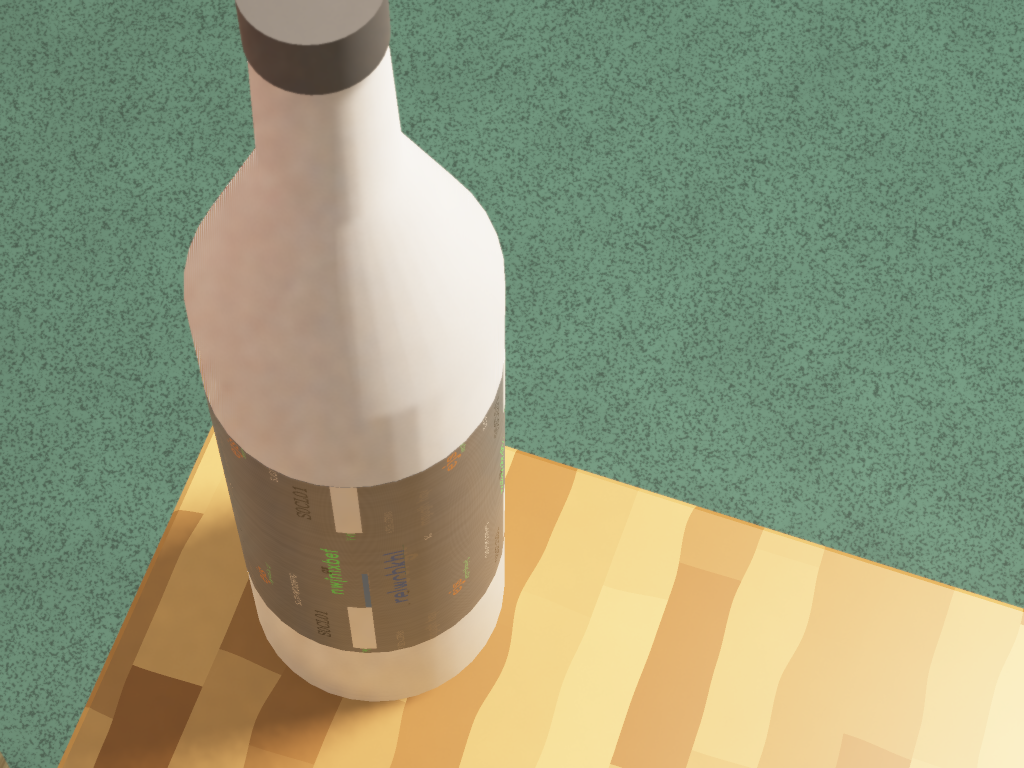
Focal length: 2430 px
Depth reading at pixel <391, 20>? 165.1 cm.
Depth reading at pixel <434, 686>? 72.2 cm.
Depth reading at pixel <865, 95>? 162.4 cm.
